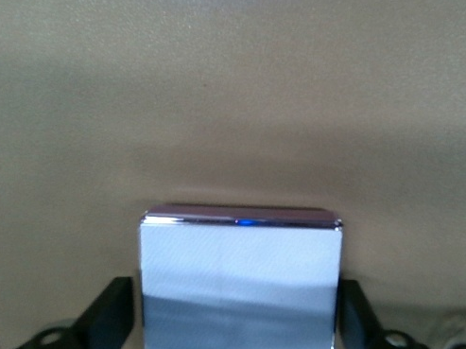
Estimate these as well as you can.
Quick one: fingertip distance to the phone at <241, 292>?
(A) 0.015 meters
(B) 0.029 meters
B
